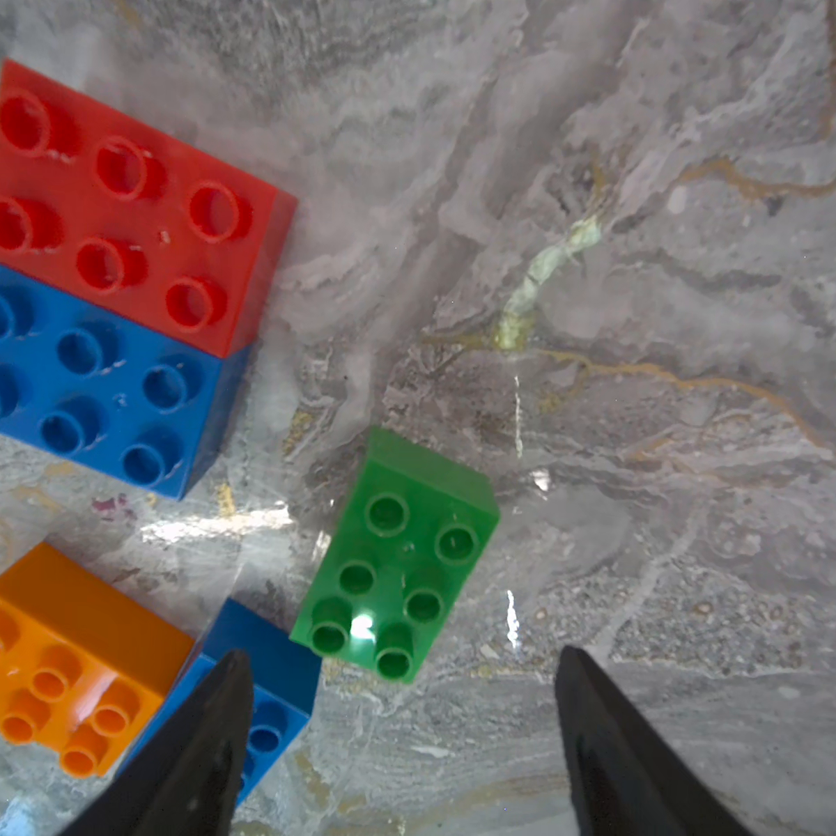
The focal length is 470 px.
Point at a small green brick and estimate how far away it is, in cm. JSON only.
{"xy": [420, 517], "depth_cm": 9.9}
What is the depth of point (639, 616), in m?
0.132
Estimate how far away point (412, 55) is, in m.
0.094
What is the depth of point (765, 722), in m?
0.144
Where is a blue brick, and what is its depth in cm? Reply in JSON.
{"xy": [76, 381], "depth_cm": 9.4}
